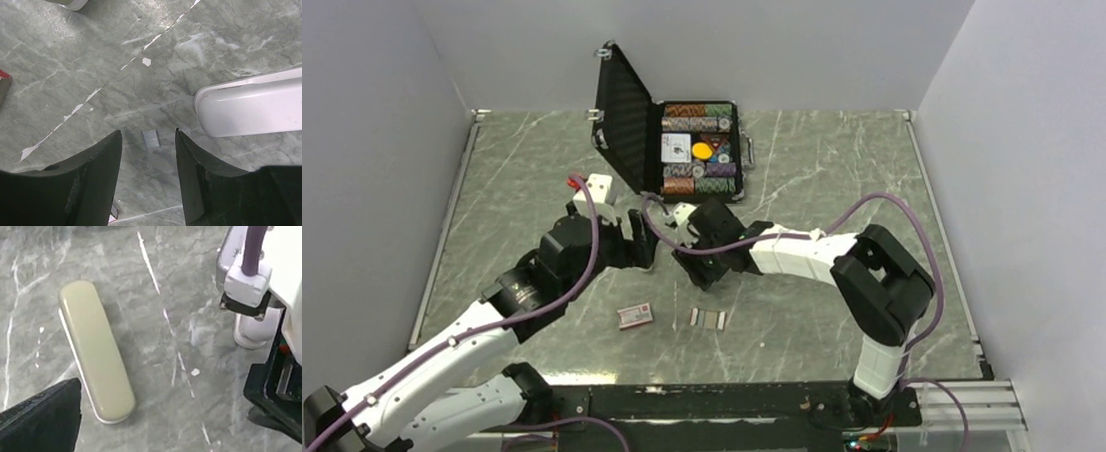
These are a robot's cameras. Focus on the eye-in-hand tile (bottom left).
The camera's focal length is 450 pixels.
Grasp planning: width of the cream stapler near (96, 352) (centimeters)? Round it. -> Roughly 3 cm
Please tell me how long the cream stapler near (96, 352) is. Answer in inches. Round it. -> Roughly 4 in
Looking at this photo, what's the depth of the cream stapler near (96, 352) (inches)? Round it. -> Roughly 12 in
